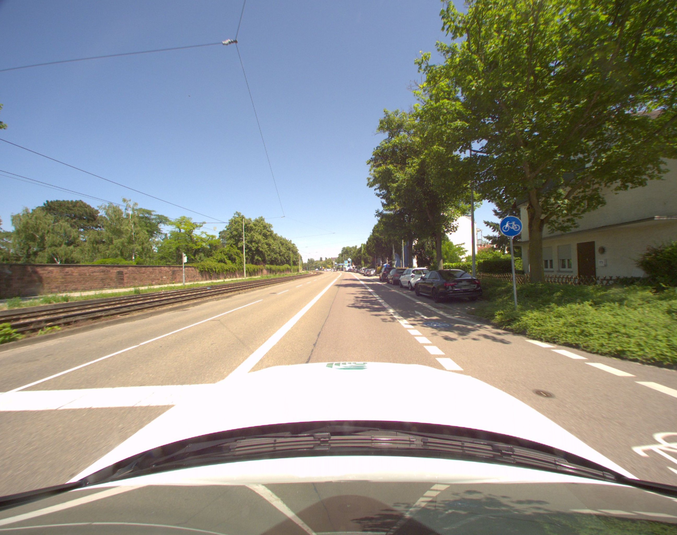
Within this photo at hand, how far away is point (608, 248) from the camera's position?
44.3ft

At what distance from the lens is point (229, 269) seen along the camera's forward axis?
43.5 meters

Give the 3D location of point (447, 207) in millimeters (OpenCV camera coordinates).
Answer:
(7475, -4124, 18157)

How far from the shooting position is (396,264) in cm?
5061

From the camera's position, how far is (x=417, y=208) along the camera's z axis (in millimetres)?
18299

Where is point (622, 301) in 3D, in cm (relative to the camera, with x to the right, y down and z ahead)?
(642, 81, 582)

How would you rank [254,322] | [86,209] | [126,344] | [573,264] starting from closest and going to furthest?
[126,344] → [254,322] → [573,264] → [86,209]

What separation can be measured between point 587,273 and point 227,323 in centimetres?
1937

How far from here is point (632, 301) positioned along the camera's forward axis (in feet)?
19.1

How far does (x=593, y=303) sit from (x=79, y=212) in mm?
75115

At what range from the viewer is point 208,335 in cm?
614

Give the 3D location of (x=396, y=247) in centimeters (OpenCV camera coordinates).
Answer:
(984, -334, 4650)

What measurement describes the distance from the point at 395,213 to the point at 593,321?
24.3m

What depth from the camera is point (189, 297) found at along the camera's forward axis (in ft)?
54.7

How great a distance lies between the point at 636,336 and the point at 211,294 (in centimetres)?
2104

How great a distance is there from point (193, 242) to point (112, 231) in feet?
69.7

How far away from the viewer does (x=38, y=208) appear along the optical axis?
41.7 metres

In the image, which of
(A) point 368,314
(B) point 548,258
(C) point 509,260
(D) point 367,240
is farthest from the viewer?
(D) point 367,240

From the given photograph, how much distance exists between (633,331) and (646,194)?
458 inches

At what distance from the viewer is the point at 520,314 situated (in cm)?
670

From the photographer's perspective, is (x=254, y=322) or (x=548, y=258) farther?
(x=548, y=258)

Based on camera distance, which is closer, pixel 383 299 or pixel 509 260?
pixel 383 299
